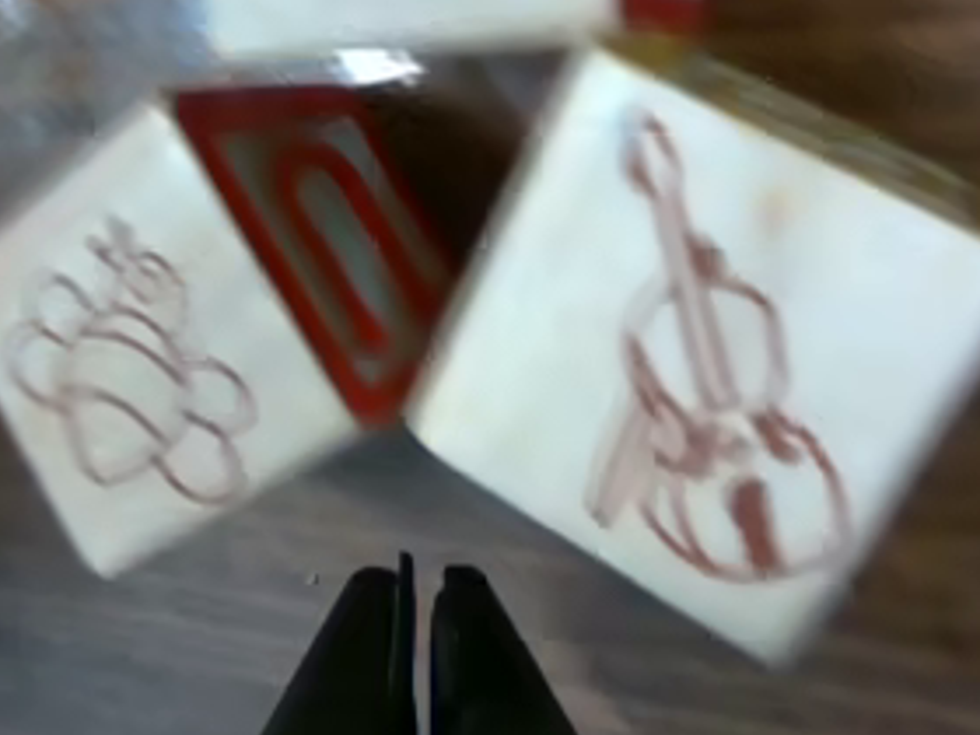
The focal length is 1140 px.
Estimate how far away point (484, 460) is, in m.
0.077
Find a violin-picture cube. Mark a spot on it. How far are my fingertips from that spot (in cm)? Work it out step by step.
Where the fingertips would meet: pixel (417, 620), depth ≈ 9.5 cm
Violin-picture cube: pixel (736, 309), depth ≈ 6.9 cm
Forward = object depth − fingertip depth = 6.9 − 9.5 = -2.6 cm
Right of the fingertips ≈ 1.9 cm
Down from the fingertips ≈ -2.8 cm
Distance = √(forward² + right² + down²) = √((-2.6)² + 1.9² + (-2.8)²) = 4.3 cm
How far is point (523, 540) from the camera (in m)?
0.111
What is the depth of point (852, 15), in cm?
9.2
